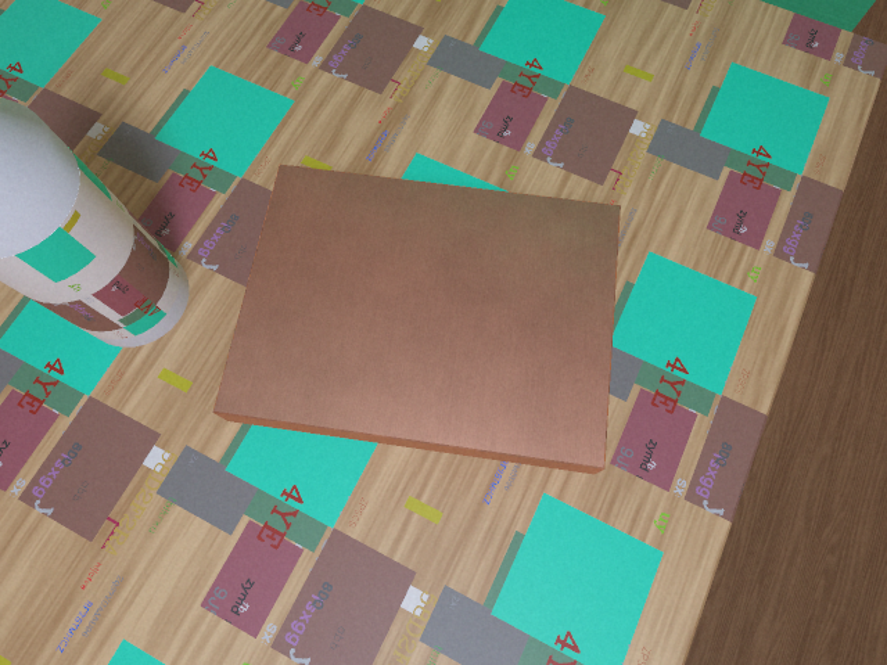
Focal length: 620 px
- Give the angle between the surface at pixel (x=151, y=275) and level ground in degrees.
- 90°
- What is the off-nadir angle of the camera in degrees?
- 19°
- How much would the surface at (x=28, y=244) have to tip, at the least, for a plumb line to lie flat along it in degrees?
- 1°
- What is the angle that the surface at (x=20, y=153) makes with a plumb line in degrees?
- 26°
